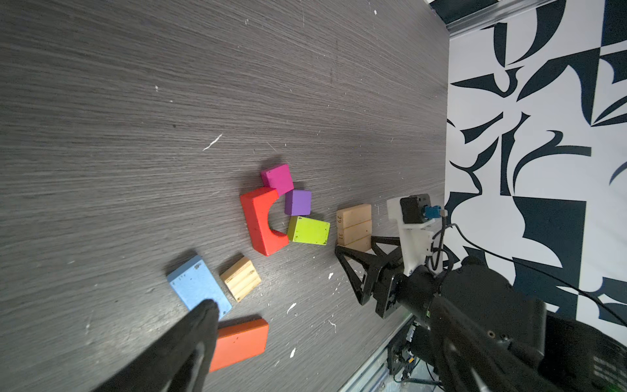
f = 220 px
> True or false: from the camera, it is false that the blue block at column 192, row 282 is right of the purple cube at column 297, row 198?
true
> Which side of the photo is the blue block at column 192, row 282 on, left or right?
left
